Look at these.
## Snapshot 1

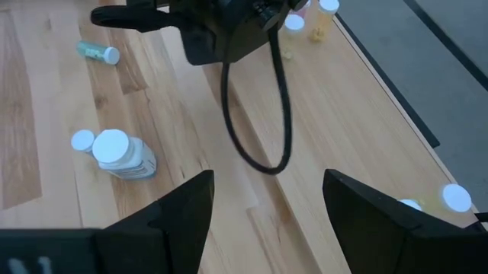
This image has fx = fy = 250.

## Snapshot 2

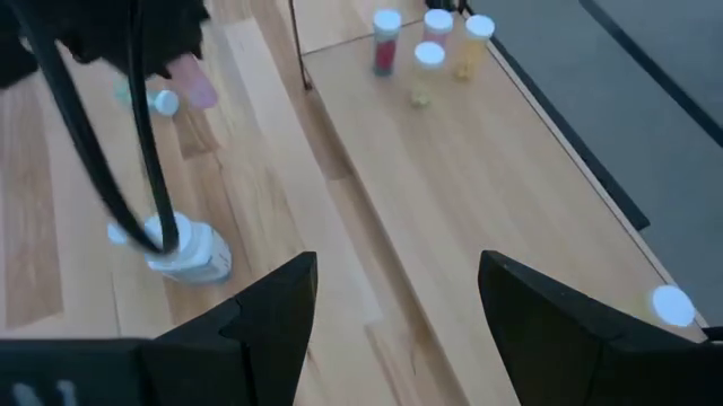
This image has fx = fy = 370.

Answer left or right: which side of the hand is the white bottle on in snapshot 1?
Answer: left
